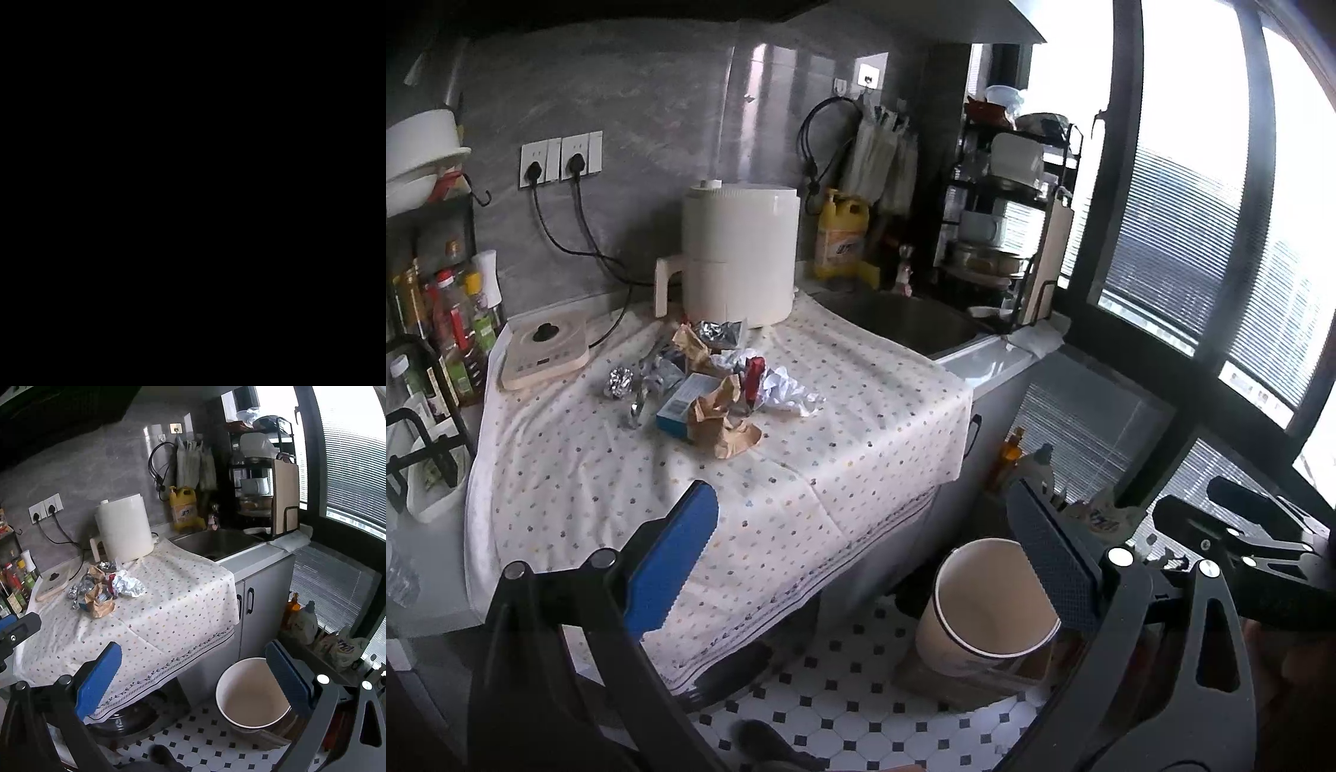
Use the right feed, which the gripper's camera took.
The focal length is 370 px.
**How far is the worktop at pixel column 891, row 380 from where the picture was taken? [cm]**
55.7 cm

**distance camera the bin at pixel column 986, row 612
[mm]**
638 mm

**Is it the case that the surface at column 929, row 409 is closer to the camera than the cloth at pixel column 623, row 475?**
no

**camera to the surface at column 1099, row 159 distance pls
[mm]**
664 mm

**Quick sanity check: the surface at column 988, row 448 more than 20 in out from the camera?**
yes

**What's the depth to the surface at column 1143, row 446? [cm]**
79.5 cm

